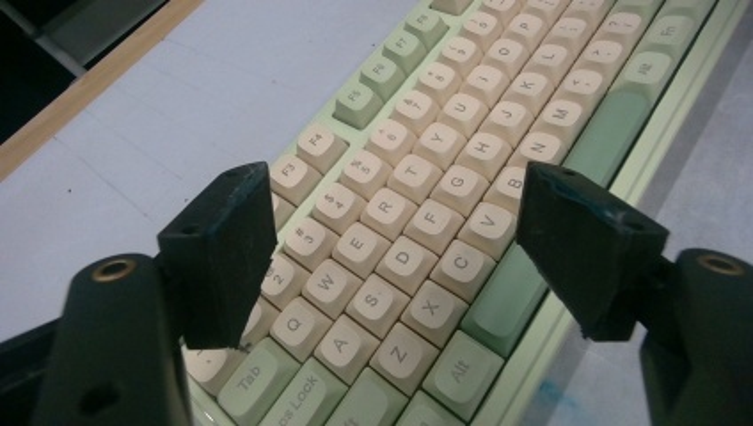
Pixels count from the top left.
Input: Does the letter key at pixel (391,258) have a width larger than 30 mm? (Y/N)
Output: N
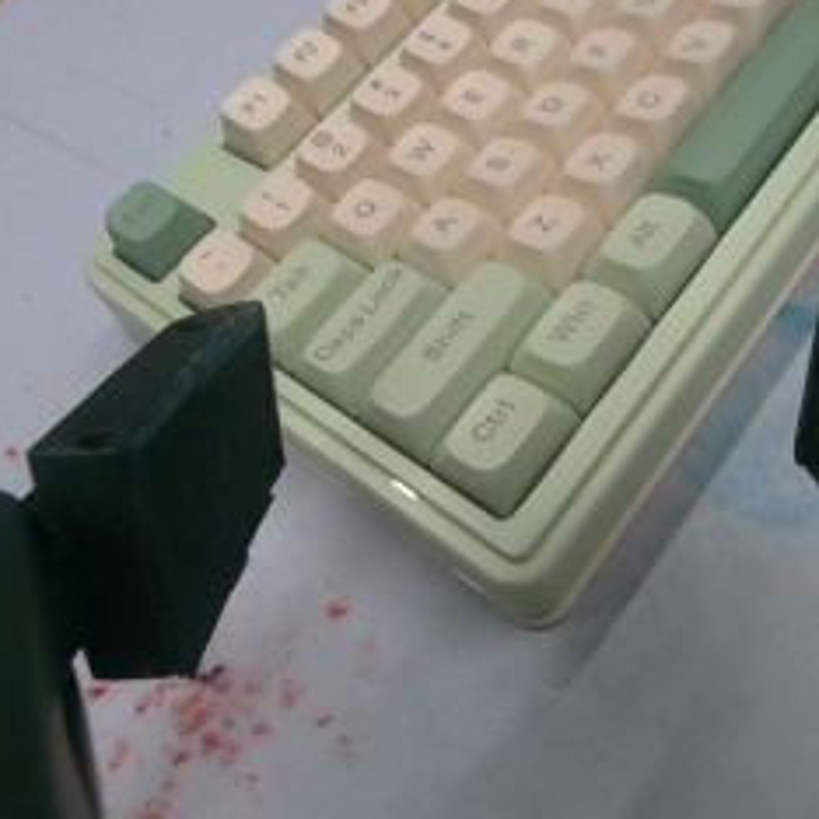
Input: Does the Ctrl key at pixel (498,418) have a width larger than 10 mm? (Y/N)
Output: Y
